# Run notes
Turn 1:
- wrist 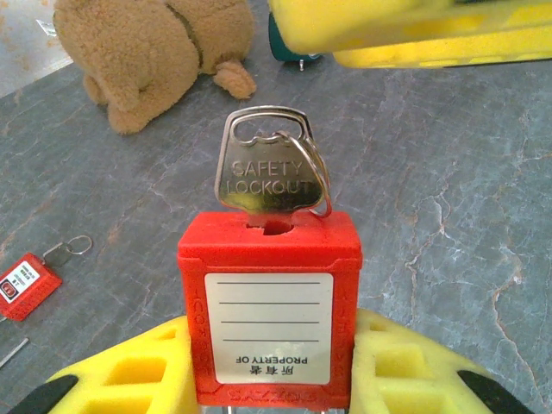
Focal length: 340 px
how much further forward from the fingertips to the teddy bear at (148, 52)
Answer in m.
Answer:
0.322 metres
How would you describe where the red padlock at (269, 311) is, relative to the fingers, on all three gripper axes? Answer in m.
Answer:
left: 0.001 metres, then up: 0.022 metres, then back: 0.015 metres
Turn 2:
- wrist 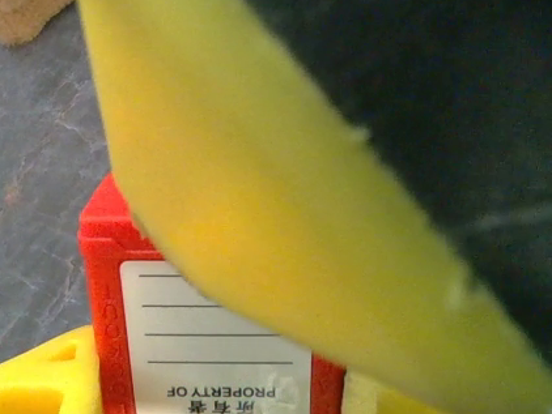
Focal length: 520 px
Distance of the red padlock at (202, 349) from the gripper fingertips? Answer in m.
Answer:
0.025 metres
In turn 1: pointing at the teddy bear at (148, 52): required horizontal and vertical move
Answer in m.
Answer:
left: 0.138 metres, then up: 0.065 metres
